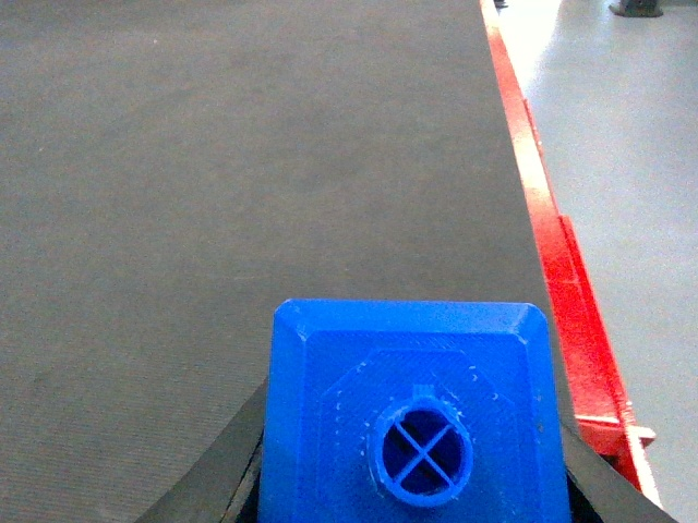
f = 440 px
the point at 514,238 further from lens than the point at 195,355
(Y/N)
Y.
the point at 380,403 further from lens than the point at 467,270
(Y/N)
N.
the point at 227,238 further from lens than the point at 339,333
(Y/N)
Y.
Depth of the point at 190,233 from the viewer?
Around 41.5 centimeters.
